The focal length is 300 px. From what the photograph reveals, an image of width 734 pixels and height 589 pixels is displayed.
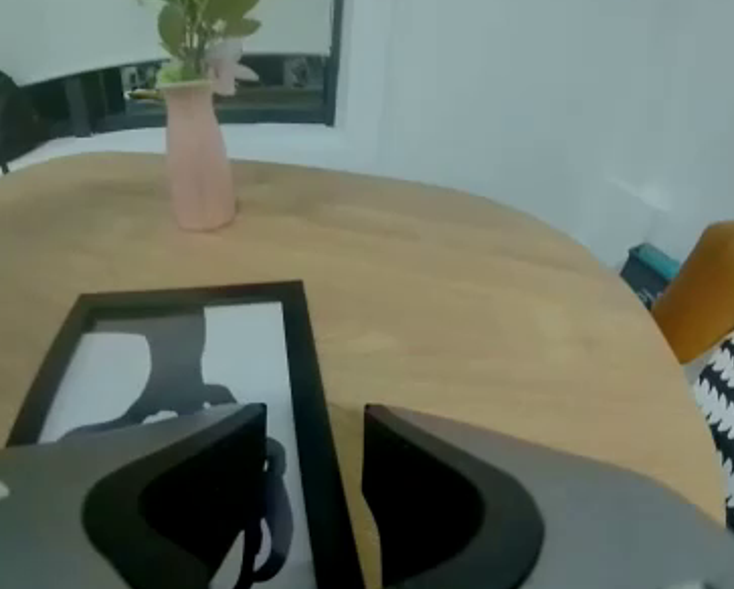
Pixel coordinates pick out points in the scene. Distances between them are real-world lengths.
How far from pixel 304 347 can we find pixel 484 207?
0.30m

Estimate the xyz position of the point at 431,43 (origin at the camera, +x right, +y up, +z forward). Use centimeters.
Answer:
(18.0, 59.0, 59.6)

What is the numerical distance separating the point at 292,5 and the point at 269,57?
0.17m

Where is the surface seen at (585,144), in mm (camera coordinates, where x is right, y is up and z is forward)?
(724, 452, 838)

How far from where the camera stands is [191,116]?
0.19 metres

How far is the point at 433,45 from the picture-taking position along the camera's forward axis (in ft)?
1.97

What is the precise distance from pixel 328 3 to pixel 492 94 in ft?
1.72

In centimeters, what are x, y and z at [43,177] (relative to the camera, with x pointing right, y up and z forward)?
(-52.7, 18.3, 30.7)

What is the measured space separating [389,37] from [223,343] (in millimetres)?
760

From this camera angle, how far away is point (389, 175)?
2.692 feet

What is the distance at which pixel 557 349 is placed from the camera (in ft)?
0.66

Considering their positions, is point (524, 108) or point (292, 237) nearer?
point (292, 237)

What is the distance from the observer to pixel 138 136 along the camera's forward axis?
736 millimetres

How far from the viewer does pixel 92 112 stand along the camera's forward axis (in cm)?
68.7

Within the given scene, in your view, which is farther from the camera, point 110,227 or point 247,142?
point 247,142

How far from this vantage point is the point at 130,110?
0.82 m

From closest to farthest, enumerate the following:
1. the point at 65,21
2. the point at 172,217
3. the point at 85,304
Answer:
1. the point at 85,304
2. the point at 172,217
3. the point at 65,21

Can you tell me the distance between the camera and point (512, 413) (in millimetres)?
160

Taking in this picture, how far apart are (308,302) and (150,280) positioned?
121 millimetres

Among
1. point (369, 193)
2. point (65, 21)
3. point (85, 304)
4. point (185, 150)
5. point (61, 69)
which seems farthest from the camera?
point (61, 69)

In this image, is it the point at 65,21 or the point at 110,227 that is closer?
the point at 110,227

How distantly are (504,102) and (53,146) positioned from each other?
1.49m

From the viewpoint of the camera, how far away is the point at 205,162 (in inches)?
8.46
